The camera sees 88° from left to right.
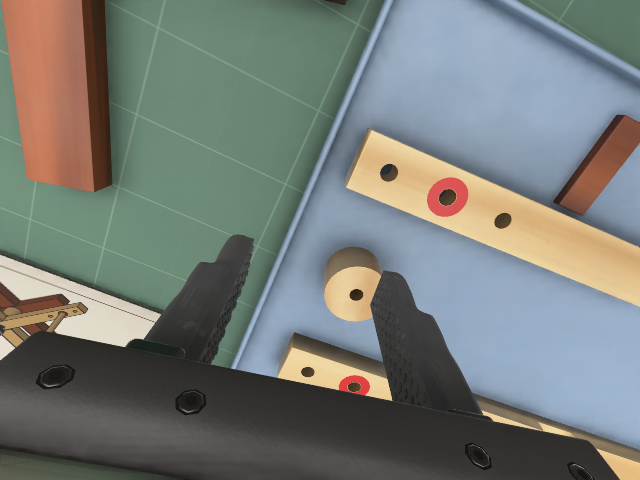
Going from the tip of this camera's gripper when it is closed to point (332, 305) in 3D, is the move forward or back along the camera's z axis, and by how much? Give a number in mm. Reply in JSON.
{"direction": "forward", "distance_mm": 69}

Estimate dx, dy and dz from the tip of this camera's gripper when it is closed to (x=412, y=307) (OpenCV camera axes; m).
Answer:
(0.037, 0.010, -0.027)

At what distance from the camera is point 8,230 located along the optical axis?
0.239 m

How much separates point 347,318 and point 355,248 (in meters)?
0.048

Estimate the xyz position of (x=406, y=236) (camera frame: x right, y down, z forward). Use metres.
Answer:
(0.061, -0.002, 0.234)

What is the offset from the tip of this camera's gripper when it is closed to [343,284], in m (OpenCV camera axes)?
(0.018, 0.014, 0.063)

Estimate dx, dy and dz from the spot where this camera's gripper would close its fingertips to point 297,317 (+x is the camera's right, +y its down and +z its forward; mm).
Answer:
(-15, 46, 110)

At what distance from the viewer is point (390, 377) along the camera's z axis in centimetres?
11.4

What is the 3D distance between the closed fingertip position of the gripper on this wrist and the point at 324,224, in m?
0.083

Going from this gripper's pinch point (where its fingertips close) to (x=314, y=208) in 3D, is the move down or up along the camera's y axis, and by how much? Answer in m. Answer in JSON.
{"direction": "up", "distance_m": 0.036}

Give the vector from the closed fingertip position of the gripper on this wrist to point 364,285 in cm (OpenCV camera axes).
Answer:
(3.1, 1.4, 6.3)

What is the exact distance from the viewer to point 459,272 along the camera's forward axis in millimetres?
245

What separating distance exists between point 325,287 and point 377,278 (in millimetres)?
34

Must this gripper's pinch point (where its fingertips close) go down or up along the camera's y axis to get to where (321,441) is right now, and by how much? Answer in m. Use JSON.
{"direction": "down", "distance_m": 0.017}

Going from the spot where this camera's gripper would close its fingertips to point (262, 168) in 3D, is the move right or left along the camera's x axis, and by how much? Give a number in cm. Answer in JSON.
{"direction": "left", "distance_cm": 3.6}

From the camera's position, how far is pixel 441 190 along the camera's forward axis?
202 millimetres

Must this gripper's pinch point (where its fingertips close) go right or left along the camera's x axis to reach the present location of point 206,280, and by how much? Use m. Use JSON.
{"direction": "left", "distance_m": 0.034}

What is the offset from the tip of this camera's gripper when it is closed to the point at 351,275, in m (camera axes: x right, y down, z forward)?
(0.022, 0.008, 0.060)

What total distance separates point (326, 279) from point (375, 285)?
32mm

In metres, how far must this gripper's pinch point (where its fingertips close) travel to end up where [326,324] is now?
0.124
